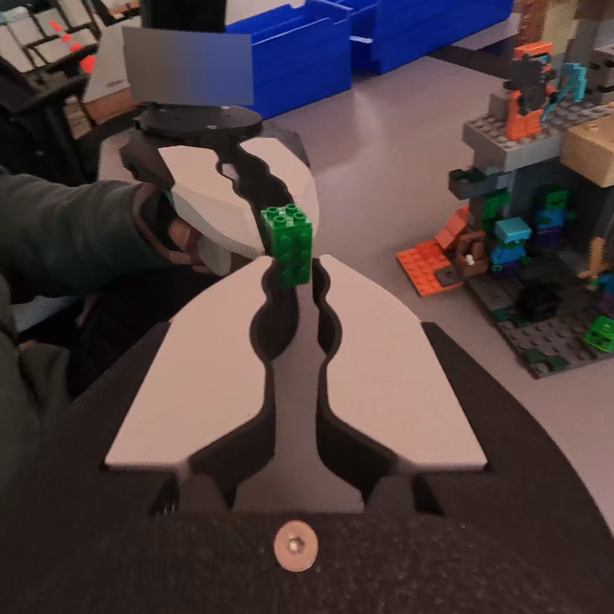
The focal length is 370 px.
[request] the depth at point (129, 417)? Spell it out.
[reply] seventy-one millimetres
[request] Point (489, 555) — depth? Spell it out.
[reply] fifty-one millimetres
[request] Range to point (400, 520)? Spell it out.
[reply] fifty-four millimetres
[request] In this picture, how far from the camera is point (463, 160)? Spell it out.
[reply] three hundred seventy-three millimetres
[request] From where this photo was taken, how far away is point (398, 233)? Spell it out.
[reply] three hundred twenty-two millimetres
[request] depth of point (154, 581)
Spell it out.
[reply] forty-eight millimetres
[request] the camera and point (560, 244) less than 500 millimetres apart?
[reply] yes
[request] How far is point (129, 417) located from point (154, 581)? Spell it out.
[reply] thirty-one millimetres
